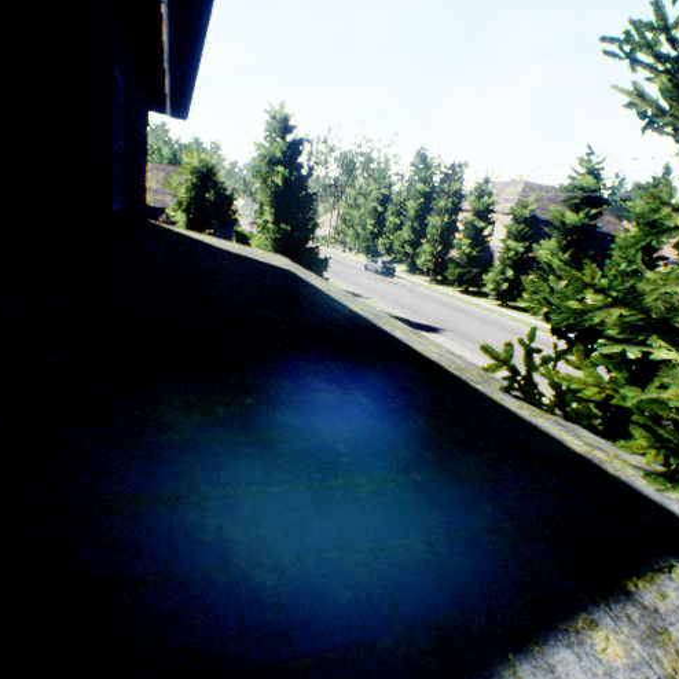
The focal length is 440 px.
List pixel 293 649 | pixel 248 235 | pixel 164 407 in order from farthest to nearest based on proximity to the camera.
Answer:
pixel 248 235 > pixel 164 407 > pixel 293 649

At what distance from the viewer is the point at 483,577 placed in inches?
73.0

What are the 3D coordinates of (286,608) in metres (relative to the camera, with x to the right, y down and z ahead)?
(-0.19, 0.96, 1.58)

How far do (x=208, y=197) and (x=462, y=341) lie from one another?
1746cm

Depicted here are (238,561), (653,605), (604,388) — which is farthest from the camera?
(604,388)

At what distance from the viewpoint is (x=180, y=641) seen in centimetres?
142

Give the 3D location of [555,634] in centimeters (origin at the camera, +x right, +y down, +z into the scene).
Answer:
(85, 115, 169)

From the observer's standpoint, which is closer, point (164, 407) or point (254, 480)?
point (254, 480)

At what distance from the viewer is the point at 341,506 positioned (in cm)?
205

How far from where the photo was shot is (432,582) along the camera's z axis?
1790mm

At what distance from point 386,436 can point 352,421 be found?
227 mm

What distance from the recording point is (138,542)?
170 cm

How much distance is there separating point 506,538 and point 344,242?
233ft

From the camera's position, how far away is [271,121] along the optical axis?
24141 millimetres

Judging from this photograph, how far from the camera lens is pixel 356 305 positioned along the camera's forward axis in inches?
368

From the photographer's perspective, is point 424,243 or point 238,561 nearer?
point 238,561

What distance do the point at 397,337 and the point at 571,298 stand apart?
2.60 m

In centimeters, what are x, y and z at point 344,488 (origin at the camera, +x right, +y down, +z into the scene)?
(3, 73, 216)

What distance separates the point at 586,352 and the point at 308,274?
9603 millimetres

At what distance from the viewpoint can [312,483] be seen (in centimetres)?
215

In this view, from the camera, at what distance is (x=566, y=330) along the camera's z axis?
561cm

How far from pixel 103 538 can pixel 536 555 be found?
1.85m

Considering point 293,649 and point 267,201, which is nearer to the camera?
point 293,649
